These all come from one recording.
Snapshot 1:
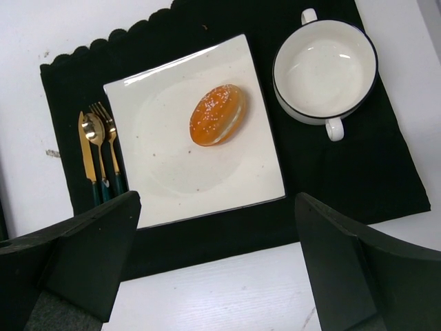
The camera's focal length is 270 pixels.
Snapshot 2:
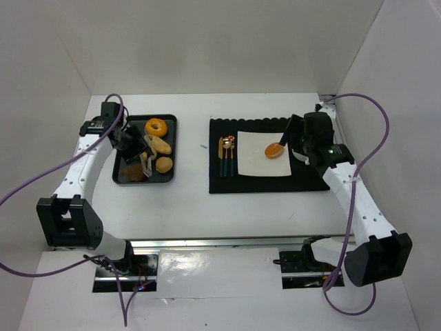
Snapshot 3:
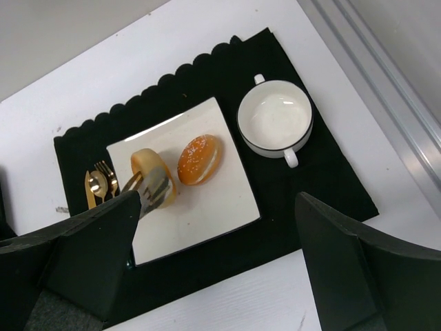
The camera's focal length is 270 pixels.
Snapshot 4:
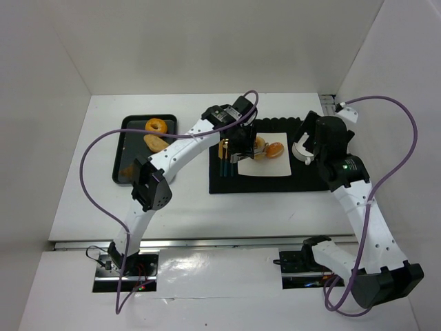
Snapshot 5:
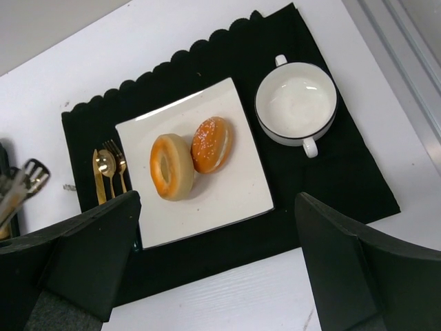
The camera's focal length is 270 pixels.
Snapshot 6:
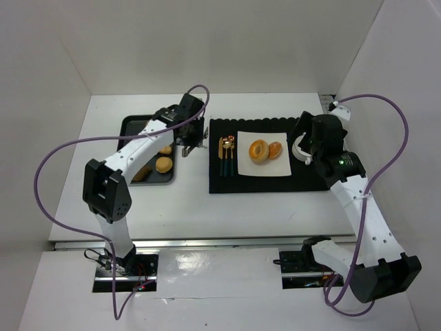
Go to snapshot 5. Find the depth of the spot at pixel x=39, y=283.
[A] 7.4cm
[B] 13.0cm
A
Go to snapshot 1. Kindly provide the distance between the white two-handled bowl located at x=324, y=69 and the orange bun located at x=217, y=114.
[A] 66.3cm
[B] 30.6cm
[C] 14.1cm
C
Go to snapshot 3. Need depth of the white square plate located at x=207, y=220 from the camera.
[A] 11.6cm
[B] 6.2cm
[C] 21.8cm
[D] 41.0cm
D
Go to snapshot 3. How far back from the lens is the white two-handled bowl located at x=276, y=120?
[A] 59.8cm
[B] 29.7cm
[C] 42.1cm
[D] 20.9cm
C
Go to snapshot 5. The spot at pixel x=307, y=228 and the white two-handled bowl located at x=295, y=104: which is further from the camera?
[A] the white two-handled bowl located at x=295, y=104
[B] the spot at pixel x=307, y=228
A
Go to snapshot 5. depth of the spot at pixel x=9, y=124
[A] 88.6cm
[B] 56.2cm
B
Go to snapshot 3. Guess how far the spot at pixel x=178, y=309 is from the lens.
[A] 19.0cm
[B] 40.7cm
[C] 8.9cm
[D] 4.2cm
B
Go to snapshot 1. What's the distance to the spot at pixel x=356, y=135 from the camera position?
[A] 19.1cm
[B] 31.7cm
B
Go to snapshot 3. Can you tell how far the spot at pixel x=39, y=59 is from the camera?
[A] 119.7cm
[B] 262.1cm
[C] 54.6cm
C
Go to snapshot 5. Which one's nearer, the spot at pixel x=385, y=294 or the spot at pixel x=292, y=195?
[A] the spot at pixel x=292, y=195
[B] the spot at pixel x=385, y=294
B
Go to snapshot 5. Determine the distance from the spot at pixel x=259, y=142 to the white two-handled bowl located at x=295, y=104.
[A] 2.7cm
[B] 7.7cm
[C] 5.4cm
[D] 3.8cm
B
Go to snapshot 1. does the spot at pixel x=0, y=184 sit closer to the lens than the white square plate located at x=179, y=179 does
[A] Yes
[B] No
B
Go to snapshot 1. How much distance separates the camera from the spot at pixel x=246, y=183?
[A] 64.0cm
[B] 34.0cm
B
